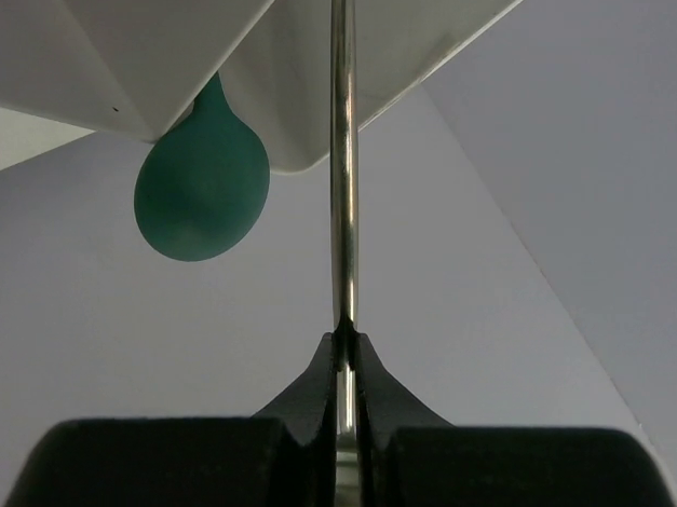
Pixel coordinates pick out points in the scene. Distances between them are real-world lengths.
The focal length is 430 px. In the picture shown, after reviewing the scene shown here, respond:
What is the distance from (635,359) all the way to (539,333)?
10.9 centimetres

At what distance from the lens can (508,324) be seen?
0.490 meters

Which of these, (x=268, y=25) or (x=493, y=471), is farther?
(x=268, y=25)

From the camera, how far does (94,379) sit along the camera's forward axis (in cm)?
33.3

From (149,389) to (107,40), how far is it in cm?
31.3

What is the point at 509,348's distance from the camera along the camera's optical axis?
0.486 metres

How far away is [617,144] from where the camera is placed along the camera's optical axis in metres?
0.368

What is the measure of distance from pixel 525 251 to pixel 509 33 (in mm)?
248

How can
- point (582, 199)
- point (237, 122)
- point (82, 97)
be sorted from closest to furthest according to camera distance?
point (82, 97), point (237, 122), point (582, 199)

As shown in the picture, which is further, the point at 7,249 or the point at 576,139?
the point at 576,139

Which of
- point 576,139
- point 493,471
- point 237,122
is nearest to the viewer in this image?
point 493,471

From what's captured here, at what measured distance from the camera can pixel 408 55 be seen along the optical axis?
11.7cm

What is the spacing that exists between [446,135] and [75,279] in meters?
0.405

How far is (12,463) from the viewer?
0.308 m

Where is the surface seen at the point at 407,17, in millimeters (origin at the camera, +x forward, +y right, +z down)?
(113, 19, -63)

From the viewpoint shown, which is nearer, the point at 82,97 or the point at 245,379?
the point at 82,97

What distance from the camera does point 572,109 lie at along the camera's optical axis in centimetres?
38.2

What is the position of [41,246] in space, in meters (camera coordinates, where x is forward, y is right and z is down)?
(0.332, -0.231, -0.005)

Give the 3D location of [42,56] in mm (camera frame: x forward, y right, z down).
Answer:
(90, -62, -41)

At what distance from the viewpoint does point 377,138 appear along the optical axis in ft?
1.515

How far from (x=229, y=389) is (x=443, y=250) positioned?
0.869ft

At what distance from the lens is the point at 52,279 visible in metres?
0.332

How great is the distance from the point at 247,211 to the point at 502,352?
43.8 cm
